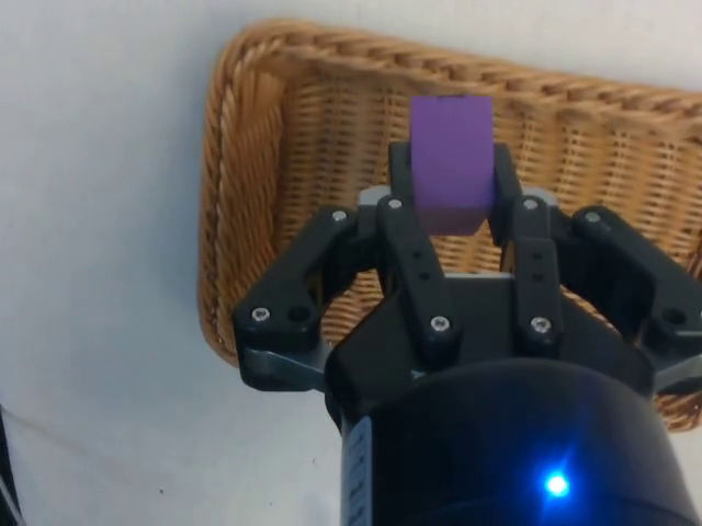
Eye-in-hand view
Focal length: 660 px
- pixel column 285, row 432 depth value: 0.49 metres.
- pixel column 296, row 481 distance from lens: 0.52 metres.
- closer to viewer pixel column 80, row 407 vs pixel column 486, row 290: Pixel column 486, row 290.
